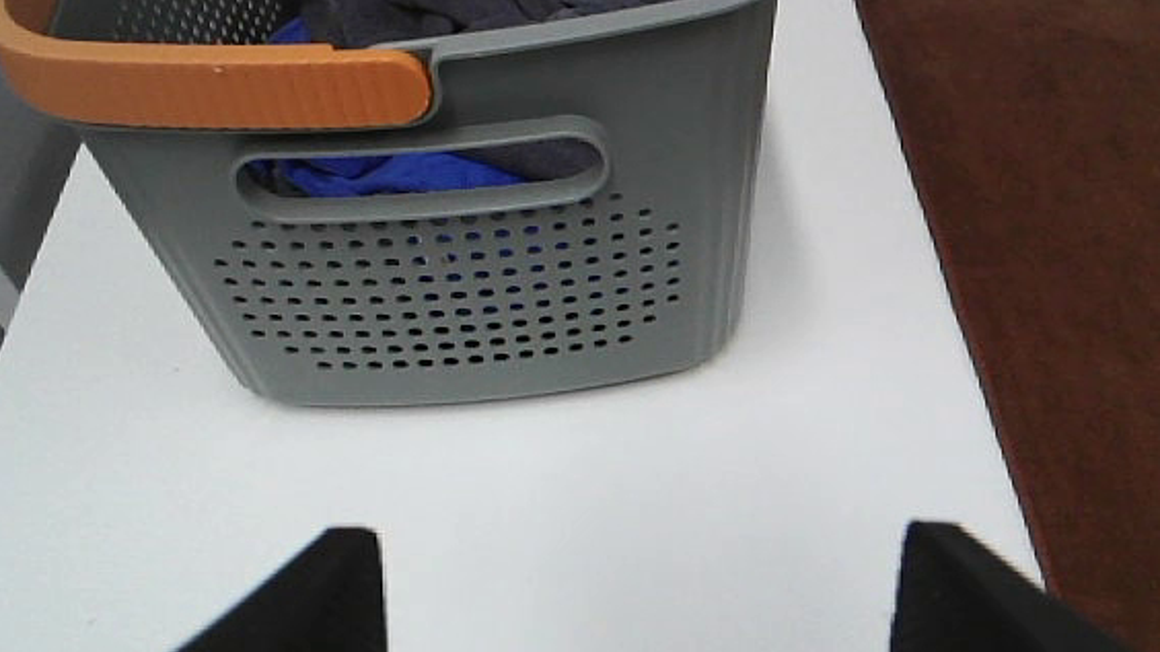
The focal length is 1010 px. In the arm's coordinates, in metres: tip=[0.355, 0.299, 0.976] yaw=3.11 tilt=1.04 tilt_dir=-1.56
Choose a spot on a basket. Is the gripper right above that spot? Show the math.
Basket: pixel (130, 9)
Spot straight below the gripper: below the picture
Gap right in the picture ≈ -0.202 m
Gap up in the picture ≈ 0.297 m
Picture right, in the arm's axes = (cos(yaw), sin(yaw)) = (cos(3.11), sin(3.11)) = (-1.000, 0.032)
Picture up, in the arm's axes = (-sin(yaw), cos(yaw)) = (-0.032, -1.000)
Move = gap right * picture right + gap up * picture up = -0.202 * (-1.000, 0.032) + 0.297 * (-0.032, -1.000) = (0.192, -0.303) m
New position = tip + move = (0.355, 0.299) + (0.192, -0.303) = (0.547, -0.004) m
Distance to move = sqrt(0.192^2 + (-0.303)^2) = 0.359 m
Lined up (within 0.02 m)? 0.359 >= 0.02, so no
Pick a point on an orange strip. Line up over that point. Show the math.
Orange strip: pixel (295, 87)
Spot straight below the gripper: below the picture
Gap right in the picture ≈ -0.101 m
Gap up in the picture ≈ 0.186 m
Picture right, in the arm's axes = (cos(yaw), sin(yaw)) = (cos(3.11), sin(3.11)) = (-1.000, 0.032)
Picture up, in the arm's axes = (-sin(yaw), cos(yaw)) = (-0.032, -1.000)
Move = gap right * picture right + gap up * picture up = -0.101 * (-1.000, 0.032) + 0.186 * (-0.032, -1.000) = (0.095, -0.189) m
New position = tip + move = (0.355, 0.299) + (0.095, -0.189) = (0.450, 0.110) m
Distance to move = sqrt(0.095^2 + (-0.189)^2) = 0.212 m
Lined up already (within 0.02 m)? 0.212 >= 0.02, so no
